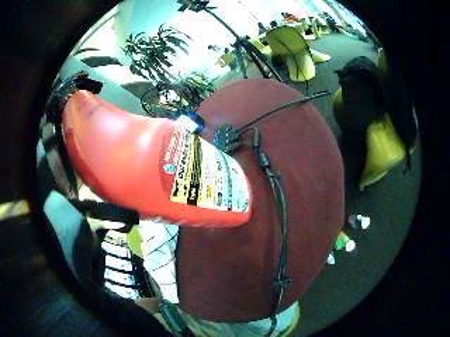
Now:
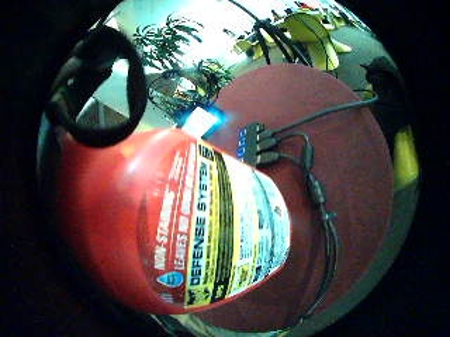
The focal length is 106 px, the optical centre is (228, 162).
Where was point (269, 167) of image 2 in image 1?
[234, 153]
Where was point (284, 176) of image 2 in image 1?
[245, 157]
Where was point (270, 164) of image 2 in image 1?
[235, 151]
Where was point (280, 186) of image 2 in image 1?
[242, 164]
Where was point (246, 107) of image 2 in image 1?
[221, 114]
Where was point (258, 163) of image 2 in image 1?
[226, 151]
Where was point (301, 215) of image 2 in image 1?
[258, 180]
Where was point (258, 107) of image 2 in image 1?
[229, 114]
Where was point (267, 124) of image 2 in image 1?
[234, 125]
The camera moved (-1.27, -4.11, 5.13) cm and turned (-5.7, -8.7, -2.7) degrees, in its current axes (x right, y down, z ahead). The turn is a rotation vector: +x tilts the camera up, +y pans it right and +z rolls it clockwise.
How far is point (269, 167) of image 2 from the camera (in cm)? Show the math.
Same point in image 1: (234, 153)
Lens distortion: small
With the camera's turn undone = (234, 153) rotated by (5.7, 8.7, 2.7) degrees = (251, 143)
Shift in y = 143 − 167 = -24 px
Pixels from centre = 143 − 162 = -19 px
Depth = (focal length × move down − pixels from centre × move ahead) ÷ shift = (106 × (-4.11) − (-19) × 5.13) ÷ (-24) = (-435.66 − (-97.47)) ÷ (-24) = -338.19 ÷ (-24) = 14.1 cm
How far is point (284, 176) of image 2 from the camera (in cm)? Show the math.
Same point in image 1: (245, 157)
Lens distortion: too large to triangulate
Estimated depth ≈ 11.9 cm
